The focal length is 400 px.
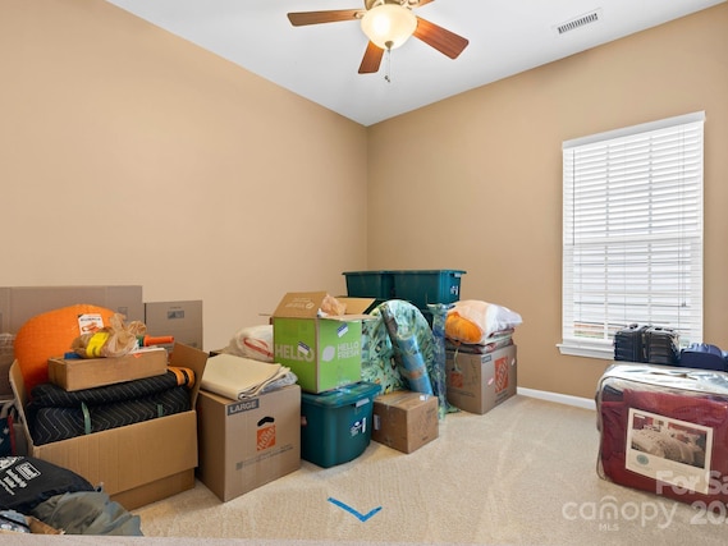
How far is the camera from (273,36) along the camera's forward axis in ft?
10.0

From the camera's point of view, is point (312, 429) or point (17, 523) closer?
point (17, 523)

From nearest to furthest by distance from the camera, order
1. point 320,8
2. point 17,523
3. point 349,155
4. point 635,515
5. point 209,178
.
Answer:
point 17,523 < point 635,515 < point 320,8 < point 209,178 < point 349,155

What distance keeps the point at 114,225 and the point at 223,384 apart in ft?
4.95

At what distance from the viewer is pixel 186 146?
3.15m

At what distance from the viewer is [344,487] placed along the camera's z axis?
1992mm

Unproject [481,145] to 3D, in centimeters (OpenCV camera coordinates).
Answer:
(111, -120, 376)

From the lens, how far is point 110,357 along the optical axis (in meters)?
1.81

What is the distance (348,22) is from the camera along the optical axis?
2.87 meters

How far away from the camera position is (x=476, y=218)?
3.79m

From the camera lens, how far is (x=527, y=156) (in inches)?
137

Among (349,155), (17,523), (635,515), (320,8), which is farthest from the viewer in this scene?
(349,155)

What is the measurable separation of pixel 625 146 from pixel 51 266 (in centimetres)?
401

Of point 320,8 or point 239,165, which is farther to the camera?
point 239,165

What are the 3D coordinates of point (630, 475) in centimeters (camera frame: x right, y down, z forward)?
(130, 98, 192)

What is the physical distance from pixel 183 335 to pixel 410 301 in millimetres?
1726

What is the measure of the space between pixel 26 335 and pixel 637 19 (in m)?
4.18

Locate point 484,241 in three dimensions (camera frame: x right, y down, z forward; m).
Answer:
(1.13, -0.30, 3.75)

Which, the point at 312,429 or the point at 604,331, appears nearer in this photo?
the point at 312,429

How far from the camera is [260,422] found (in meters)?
2.04

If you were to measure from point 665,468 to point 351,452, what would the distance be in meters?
1.54

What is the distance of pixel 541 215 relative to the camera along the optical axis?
3.40 m

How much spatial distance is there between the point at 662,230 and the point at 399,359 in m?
2.11
